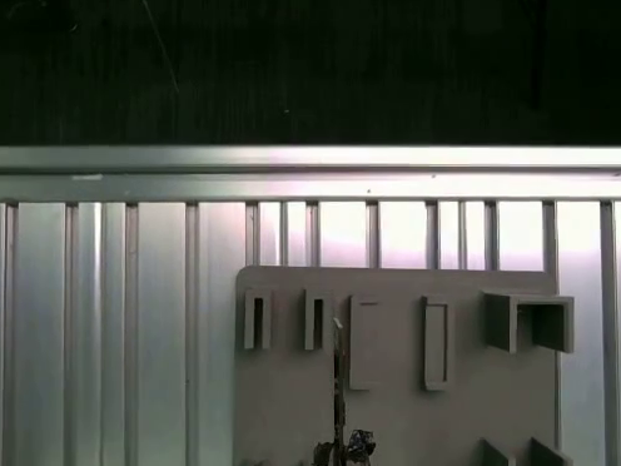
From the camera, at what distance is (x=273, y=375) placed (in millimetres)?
314

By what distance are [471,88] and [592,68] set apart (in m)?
0.287

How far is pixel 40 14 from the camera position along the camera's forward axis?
1.133 meters

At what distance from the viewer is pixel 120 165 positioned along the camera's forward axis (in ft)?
1.076

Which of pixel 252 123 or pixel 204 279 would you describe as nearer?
pixel 204 279

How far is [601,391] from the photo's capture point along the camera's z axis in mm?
322

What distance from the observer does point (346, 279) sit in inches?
12.49

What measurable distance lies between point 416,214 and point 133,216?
18.8 centimetres

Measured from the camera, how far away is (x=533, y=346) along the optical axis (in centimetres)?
31.8

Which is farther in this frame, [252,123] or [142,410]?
[252,123]

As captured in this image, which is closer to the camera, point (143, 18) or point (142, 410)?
point (142, 410)

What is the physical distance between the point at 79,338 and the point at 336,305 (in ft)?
0.553

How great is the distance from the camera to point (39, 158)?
327 millimetres

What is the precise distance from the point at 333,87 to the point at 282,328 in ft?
2.948

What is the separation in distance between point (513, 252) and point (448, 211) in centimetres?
5.1

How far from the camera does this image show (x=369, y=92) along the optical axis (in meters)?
1.124

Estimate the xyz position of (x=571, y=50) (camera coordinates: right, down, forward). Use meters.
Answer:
(0.596, -0.416, 1.141)

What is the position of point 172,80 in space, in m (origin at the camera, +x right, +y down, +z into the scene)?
(-0.311, -0.341, 1.123)

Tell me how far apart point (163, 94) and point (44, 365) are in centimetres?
90.9

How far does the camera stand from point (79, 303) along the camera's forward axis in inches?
12.59

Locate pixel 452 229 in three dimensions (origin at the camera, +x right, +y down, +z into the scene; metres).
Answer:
(0.094, -0.002, 0.329)
